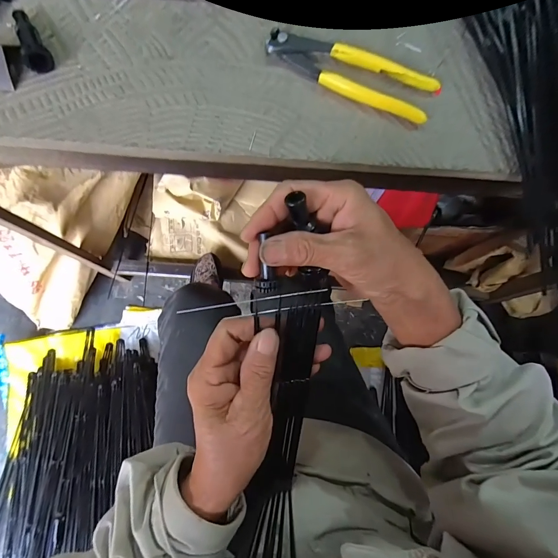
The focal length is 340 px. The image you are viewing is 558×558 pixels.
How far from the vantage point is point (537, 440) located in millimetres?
240

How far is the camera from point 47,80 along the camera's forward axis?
12.38 inches

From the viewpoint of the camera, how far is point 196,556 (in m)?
0.218

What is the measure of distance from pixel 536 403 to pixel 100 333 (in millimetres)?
1073

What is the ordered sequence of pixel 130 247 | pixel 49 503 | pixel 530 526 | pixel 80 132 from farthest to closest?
pixel 130 247 → pixel 49 503 → pixel 80 132 → pixel 530 526

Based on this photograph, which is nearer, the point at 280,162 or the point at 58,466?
the point at 280,162

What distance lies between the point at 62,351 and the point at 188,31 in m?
1.027

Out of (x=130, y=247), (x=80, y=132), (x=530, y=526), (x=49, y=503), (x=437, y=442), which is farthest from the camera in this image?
(x=130, y=247)

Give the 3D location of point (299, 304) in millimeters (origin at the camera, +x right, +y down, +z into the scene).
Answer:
(13, 16, 211)

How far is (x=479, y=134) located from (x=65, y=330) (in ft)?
3.827

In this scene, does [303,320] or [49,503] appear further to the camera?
[49,503]

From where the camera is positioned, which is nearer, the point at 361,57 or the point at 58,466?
the point at 361,57

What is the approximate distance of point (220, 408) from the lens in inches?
8.20

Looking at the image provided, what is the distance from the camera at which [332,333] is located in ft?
1.460

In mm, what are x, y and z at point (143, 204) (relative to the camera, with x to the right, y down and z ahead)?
(-449, -246, 1112)

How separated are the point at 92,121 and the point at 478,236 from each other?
3.163 feet

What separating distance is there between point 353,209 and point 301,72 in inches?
7.71

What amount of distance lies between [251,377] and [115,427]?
83.6cm

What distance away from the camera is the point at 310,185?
20.8 centimetres

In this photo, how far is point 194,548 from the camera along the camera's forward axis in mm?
216

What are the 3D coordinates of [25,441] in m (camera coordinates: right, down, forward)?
(-0.722, 0.464, 0.957)

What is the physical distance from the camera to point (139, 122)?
306mm

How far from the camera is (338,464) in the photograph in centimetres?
39.1
